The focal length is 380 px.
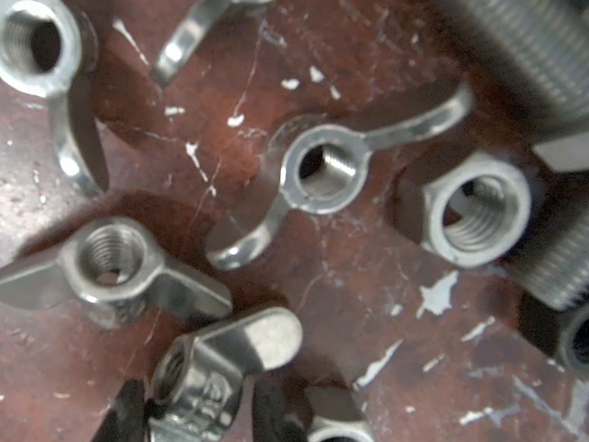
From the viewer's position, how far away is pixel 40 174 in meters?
0.08

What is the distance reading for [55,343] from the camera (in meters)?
0.09

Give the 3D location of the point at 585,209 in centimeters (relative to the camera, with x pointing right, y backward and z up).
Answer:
(6.3, -10.7, 0.4)

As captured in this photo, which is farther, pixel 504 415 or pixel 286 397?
pixel 504 415

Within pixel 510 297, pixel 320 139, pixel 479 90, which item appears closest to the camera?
pixel 320 139

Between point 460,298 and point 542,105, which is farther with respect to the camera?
point 460,298

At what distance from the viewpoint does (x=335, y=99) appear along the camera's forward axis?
0.304 ft

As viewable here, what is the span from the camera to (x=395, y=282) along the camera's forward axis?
0.11 metres

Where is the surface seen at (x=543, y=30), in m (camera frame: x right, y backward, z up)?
(0.045, -0.084, 0.035)

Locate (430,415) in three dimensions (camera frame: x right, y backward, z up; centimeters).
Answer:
(3.7, -13.2, -5.2)

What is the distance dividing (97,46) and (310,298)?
7.9cm

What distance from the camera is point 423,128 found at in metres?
0.07

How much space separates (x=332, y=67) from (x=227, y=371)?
72 millimetres

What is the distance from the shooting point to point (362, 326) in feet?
0.38

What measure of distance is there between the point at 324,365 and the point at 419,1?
0.09 metres

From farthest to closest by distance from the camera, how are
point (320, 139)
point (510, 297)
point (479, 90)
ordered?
point (510, 297), point (479, 90), point (320, 139)

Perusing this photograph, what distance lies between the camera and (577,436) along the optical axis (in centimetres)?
14.9

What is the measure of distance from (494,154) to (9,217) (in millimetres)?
120

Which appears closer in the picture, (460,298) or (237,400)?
(237,400)

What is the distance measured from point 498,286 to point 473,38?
0.07m

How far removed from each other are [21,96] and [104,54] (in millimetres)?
21

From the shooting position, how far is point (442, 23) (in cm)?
9.5

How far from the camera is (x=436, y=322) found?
0.399 feet
